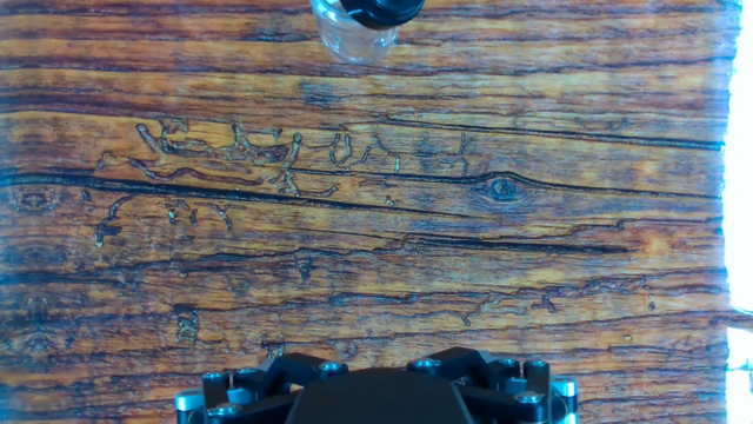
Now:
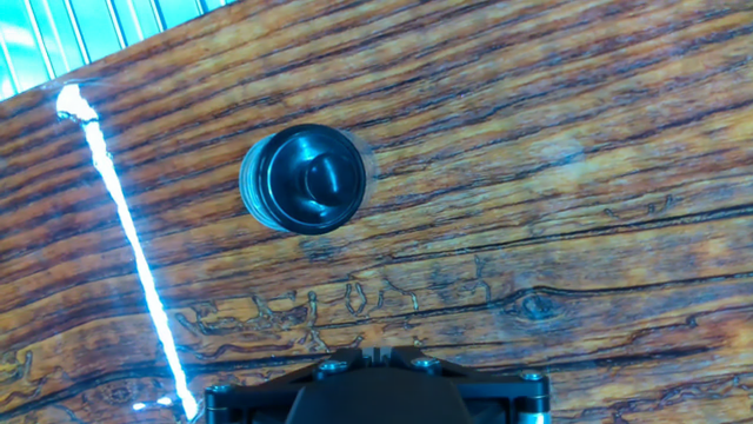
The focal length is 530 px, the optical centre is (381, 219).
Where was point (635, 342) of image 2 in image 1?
[574, 234]
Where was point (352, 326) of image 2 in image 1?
[329, 175]
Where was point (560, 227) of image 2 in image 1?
[538, 125]
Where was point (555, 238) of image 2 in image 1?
[532, 133]
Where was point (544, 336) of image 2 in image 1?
[502, 216]
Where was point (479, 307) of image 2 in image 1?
[453, 181]
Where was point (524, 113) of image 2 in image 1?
[532, 22]
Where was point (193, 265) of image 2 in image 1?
[176, 78]
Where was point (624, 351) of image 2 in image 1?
[563, 241]
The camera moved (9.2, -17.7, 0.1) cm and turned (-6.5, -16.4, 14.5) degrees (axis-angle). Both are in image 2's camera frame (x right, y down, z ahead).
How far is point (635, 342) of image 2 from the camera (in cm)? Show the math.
Match in image 1: (574, 234)
Lens distortion: small
Corrected for the turn = (574, 234) rotated by (6.5, 16.4, -14.5) degrees = (762, 92)
Disparity in y = 92 - 342 = -250 px
Pixels from centre = 92 - 219 = -127 px
Depth = (focal length · move down - pixels from centre · move ahead) / disparity = (530 · (-17.7) - (-127) · 0.1) / (-250) = (-9381 - (-12.7)) / (-250) = -9368.3 / (-250) = 37.5 cm
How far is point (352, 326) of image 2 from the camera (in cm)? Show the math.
Match in image 1: (329, 175)
Lens distortion: small
Corrected for the turn = (329, 175) rotated by (6.5, 16.4, -14.5) degrees = (463, 108)
Disparity in y = 108 - 326 = -218 px
Pixels from centre = 108 - 219 = -111 px
Depth = (focal length · move down - pixels from centre · move ahead) / disparity = (530 · (-17.7) - (-111) · 0.1) / (-218) = (-9381 - (-11.1)) / (-218) = -9369.9 / (-218) = 43.0 cm
